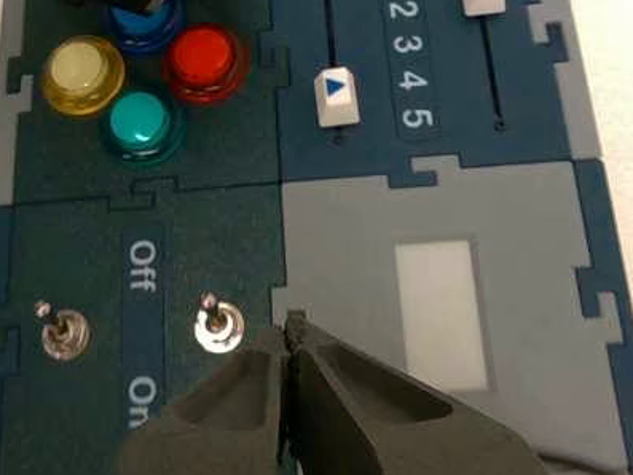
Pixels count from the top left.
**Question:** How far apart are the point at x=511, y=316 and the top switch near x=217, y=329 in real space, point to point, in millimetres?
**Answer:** 94 millimetres

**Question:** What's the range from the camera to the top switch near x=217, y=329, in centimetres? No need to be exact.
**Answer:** 22 centimetres

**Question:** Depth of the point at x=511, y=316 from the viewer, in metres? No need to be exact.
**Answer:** 0.22 metres

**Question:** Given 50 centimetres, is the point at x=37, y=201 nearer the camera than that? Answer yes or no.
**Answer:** yes

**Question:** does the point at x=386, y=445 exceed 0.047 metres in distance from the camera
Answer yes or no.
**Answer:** yes

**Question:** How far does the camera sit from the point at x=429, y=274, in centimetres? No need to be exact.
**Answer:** 23 centimetres

